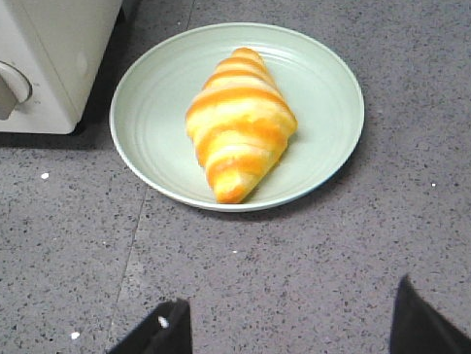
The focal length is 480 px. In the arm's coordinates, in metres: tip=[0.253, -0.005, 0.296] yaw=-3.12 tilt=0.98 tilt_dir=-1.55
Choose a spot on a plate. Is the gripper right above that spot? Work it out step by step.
Plate: pixel (156, 91)
Where the gripper would land: below the picture
Offset right in the picture ≈ -0.107 m
Offset up in the picture ≈ 0.269 m
Picture right, in the arm's axes = (cos(yaw), sin(yaw)) = (cos(-3.12), sin(-3.12)) = (-1.000, -0.022)
Picture up, in the arm's axes = (-sin(yaw), cos(yaw)) = (0.022, -1.000)
Move = offset right × picture right + offset up × picture up = -0.107 × (-1.000, -0.022) + 0.269 × (0.022, -1.000) = (0.113, -0.267) m
Goal = tip + move = (0.253, -0.005) + (0.113, -0.267) = (0.366, -0.272) m
Length of the move = √(0.113² + (-0.267)²) = 0.290 m
Lined up (within 0.02 m)? 0.290 ≥ 0.02, so no
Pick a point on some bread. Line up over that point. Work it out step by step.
Bread: pixel (240, 121)
Where the gripper would land: below the picture
Offset right in the picture ≈ -0.032 m
Offset up in the picture ≈ 0.201 m
Picture right, in the arm's axes = (cos(yaw), sin(yaw)) = (cos(-3.12), sin(-3.12)) = (-1.000, -0.022)
Picture up, in the arm's axes = (-sin(yaw), cos(yaw)) = (0.022, -1.000)
Move = offset right × picture right + offset up × picture up = -0.032 × (-1.000, -0.022) + 0.201 × (0.022, -1.000) = (0.036, -0.200) m
Goal = tip + move = (0.253, -0.005) + (0.036, -0.200) = (0.289, -0.205) m
Length of the move = √(0.036² + (-0.200)²) = 0.203 m
Lined up to begin with (within 0.02 m)? 0.203 ≥ 0.02, so no
